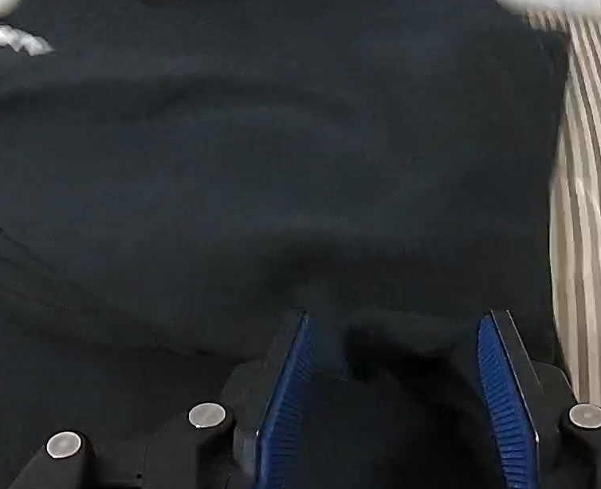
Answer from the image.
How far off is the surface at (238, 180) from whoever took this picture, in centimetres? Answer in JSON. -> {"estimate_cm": 19.7}
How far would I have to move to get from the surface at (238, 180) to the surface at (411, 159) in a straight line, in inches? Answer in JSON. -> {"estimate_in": 2.8}
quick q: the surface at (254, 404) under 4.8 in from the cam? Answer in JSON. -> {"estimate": true}
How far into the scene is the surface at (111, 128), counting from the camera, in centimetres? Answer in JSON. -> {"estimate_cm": 23.8}
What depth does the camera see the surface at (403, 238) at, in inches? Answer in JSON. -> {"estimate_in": 6.7}
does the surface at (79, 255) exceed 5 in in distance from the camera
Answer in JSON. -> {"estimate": true}
